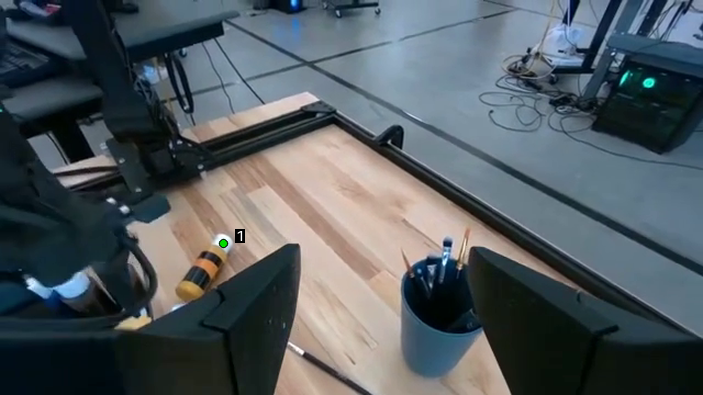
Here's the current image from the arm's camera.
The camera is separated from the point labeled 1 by 50.2 cm.
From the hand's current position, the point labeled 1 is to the left.
